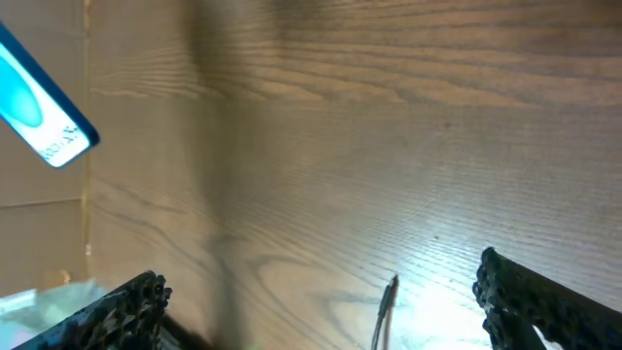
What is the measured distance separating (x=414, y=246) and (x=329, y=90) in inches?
6.78

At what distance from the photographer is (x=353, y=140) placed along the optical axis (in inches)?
12.25

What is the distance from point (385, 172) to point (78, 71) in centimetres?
76.2

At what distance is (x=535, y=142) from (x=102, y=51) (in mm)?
781

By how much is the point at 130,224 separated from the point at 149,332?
2.062ft

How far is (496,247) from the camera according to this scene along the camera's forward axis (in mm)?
240

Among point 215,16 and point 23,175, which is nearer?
point 215,16

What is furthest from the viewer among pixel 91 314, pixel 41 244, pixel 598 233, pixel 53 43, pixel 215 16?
pixel 41 244

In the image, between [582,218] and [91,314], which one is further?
[582,218]

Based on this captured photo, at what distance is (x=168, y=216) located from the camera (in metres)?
0.535

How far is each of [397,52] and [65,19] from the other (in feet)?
2.489

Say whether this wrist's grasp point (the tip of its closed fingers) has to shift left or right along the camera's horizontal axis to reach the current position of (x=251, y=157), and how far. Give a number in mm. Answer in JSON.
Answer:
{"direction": "left", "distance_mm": 72}

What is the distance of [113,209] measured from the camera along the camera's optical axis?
26.60 inches

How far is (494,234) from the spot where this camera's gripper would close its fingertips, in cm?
20.5

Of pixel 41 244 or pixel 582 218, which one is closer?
pixel 582 218

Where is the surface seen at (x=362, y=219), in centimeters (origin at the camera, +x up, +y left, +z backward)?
(-4.5, -5.3, -31.0)

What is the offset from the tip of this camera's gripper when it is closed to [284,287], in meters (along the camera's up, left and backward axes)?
(-0.102, 0.028, -0.284)

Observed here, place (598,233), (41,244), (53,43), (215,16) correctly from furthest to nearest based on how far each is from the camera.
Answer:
(41,244) > (53,43) > (215,16) > (598,233)

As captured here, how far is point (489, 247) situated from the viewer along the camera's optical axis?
0.243m

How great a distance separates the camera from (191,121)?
47.7 cm

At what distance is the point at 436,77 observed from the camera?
26.1cm

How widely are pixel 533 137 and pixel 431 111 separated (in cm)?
7.5

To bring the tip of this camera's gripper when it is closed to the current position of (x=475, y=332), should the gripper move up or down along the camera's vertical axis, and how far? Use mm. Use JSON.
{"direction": "down", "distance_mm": 94}

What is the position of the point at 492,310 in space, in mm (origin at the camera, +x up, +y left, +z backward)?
(-39, -52, -88)

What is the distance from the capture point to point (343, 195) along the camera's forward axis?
322 mm

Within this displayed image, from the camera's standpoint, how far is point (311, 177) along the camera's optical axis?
0.345 meters

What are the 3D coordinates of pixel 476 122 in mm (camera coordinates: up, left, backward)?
(39, -131, -244)
